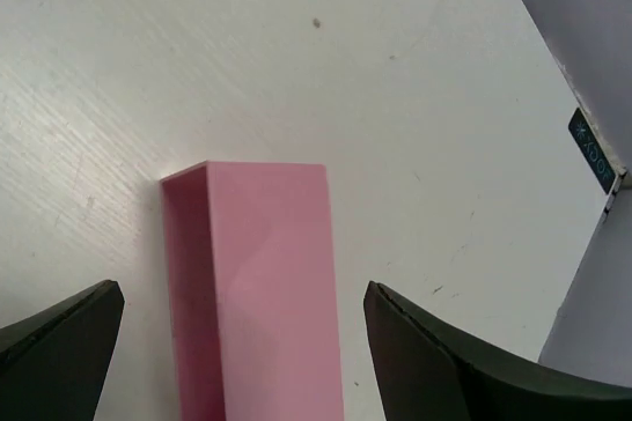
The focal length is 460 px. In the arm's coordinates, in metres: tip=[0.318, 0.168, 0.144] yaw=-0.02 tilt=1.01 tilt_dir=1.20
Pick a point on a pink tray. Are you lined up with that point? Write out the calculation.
Pink tray: pixel (247, 224)
Where the gripper would land, going straight down: (145, 276)
Error right in the image ~ 0.030 m
Error up in the image ~ 0.028 m
Image right, in the arm's axes = (cos(yaw), sin(yaw)) = (cos(-0.02), sin(-0.02)) = (1.000, -0.020)
Image up, in the arm's axes = (-sin(yaw), cos(yaw)) = (0.020, 1.000)
Move = error right * image right + error up * image up = 0.030 * (1.000, -0.020) + 0.028 * (0.020, 1.000) = (0.031, 0.027) m
Goal = tip + move = (0.318, 0.168) + (0.031, 0.027) = (0.349, 0.195) m
Length of the move = sqrt(0.031**2 + 0.027**2) = 0.041 m
Lined up (within 0.02 m)? 0.041 >= 0.02, so no
